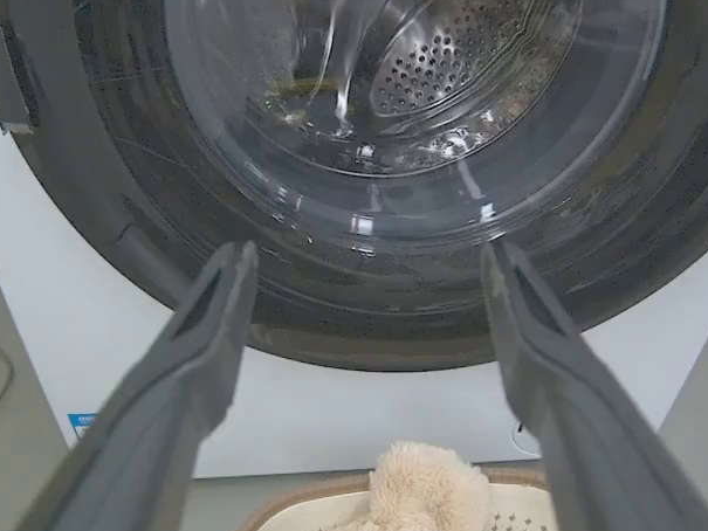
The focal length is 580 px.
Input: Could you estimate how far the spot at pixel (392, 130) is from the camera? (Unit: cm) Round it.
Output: approx. 43 centimetres
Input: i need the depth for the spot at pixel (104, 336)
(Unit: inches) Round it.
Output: approx. 19 inches
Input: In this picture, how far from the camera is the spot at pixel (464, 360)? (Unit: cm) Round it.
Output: approx. 45 centimetres
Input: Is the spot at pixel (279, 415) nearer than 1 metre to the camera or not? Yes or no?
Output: yes
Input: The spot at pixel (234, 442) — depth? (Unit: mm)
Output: approx. 574 millimetres
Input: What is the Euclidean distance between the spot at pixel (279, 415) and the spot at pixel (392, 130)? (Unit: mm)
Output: approx. 290 millimetres
